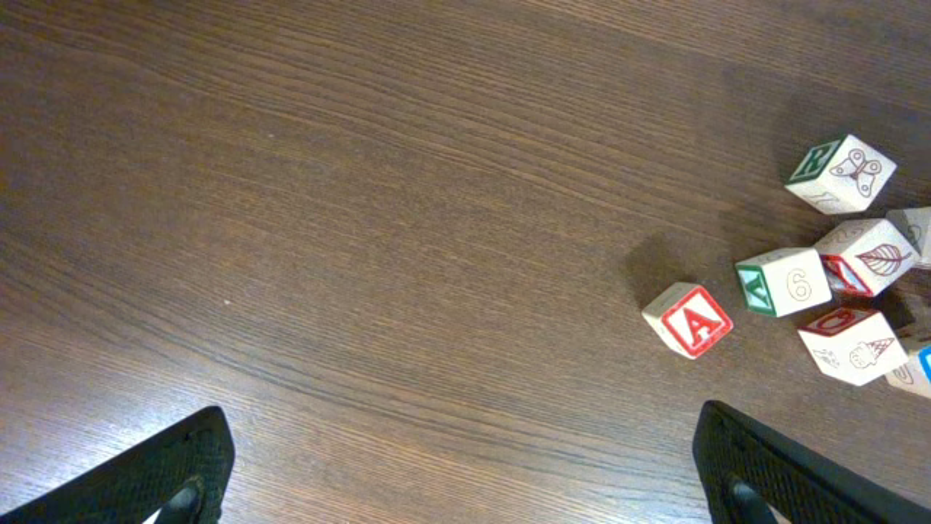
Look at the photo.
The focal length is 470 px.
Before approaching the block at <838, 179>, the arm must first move 198 millimetres right and 3 millimetres up.
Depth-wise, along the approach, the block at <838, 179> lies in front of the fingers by 173 millimetres.
